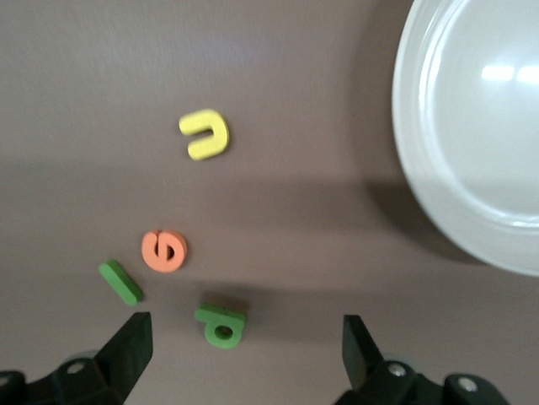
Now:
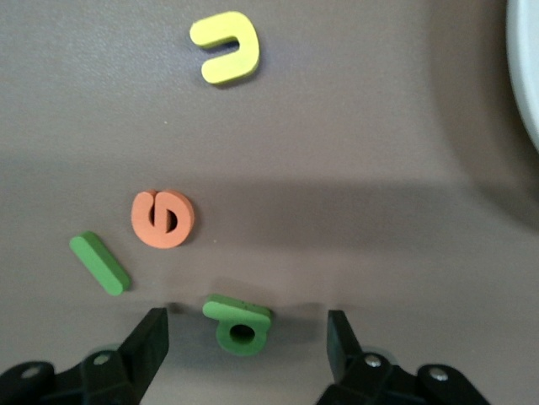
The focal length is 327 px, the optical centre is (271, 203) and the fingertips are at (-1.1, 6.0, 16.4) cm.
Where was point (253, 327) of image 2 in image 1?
[231, 327]
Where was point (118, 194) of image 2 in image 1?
[132, 233]
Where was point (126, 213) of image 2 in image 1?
[138, 247]
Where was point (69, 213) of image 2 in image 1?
[97, 247]
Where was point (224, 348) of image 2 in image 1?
[211, 343]
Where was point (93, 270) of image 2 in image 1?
[116, 287]
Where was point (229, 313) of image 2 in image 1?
[213, 317]
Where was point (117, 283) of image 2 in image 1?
[132, 296]
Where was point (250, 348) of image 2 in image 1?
[230, 342]
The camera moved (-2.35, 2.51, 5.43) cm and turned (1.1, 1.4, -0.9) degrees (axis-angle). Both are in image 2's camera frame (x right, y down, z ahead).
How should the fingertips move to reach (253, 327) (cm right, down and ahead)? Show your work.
In image 1: (231, 327)
Lens distortion: small
Corrected for the turn = (231, 327) rotated by (-1.1, -1.4, 0.9) degrees = (221, 334)
Parallax in x = 221 - 253 = -32 px
Pixels from centre = 221 - 271 = -50 px
Depth = (focal length * move right - pixels from centre * move ahead) / parallax = (327 * (-2.35) - (-50) * 5.43) / (-32) = (-768.45 - (-271.5)) / (-32) = -496.95 / (-32) = 15.5 cm
Right of the camera = (x - centre x) * depth / focal length = (253 - 271) * 15.5 / 327 = -0.9 cm
Down from the camera = (y - centre y) * depth / focal length = (327 - 203) * 15.5 / 327 = 5.9 cm
Offset = (right, down, depth) - fingertips = (-0.9, 5.9, 15.5) - (-1.1, 6.0, 16.4) = (0.2, -0.1, -0.9) cm
Between the fingers? yes
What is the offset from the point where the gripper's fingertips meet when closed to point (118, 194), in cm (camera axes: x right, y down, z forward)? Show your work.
In image 1: (132, 233)
Lens distortion: small
Corrected for the turn = (132, 233) rotated by (-1.1, -1.4, 0.9) degrees = (122, 237)
Parallax in y = 237 - 194 = 43 px
Pixels from centre = 237 - 203 = 34 px
Depth = (focal length * move down - pixels from centre * move ahead) / parallax = (327 * 2.51 - 34 * 5.43) / 43 = (820.77 - 184.62) / 43 = 636.15 / 43 = 14.8 cm
Right of the camera = (x - centre x) * depth / focal length = (118 - 271) * 14.8 / 327 = -6.9 cm
Down from the camera = (y - centre y) * depth / focal length = (194 - 203) * 14.8 / 327 = -0.4 cm
Offset = (right, down, depth) - fingertips = (-6.9, -0.4, 14.8) - (-1.1, 6.0, 16.4) = (-5.8, -6.4, -1.6) cm
Between the fingers? no
